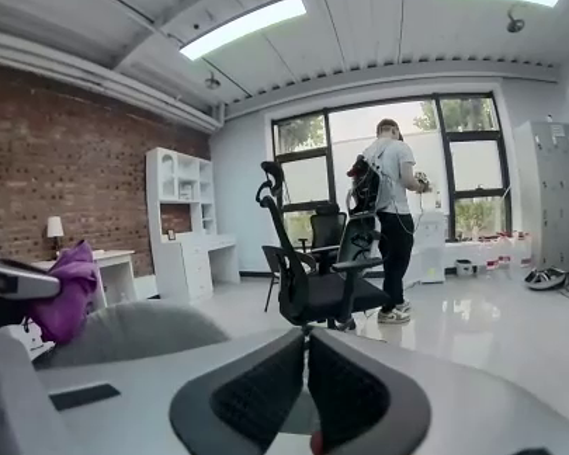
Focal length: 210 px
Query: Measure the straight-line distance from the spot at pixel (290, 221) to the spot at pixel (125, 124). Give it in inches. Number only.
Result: 106
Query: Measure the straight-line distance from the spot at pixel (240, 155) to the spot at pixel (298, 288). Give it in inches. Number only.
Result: 113
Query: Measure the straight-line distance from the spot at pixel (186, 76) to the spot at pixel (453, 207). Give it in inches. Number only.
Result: 157
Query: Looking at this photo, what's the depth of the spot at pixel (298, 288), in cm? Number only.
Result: 101
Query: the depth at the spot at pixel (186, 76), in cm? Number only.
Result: 237
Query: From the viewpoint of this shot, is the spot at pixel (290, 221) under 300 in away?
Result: yes
